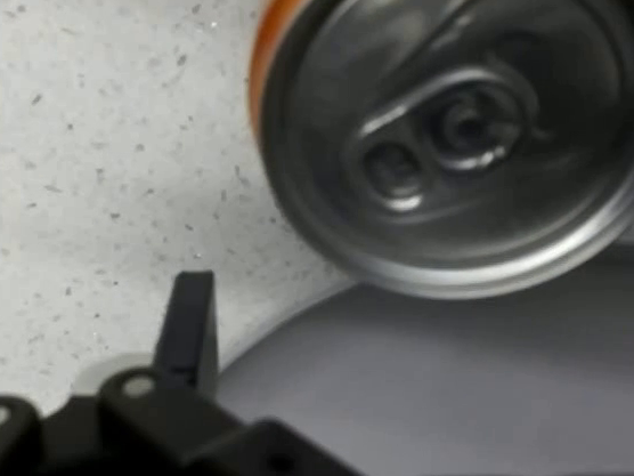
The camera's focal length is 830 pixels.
the depth at the round grey plate at column 458, row 376 (inches)?
=> 10.4in
Please tell me the depth of the spot at pixel column 474, row 305 as seen from the camera. [inches]
=> 9.8in
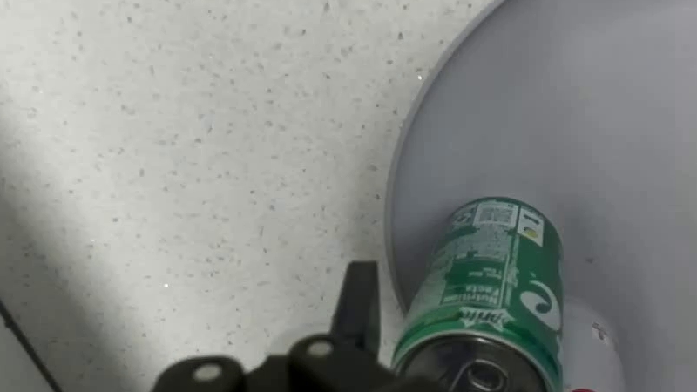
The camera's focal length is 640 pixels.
the depth at the green metal Sprite can at column 490, row 280 (inches)?
=> 8.3in
Please tell me the depth of the spot at pixel column 625, row 99 as seen from the camera. [inches]
=> 9.7in
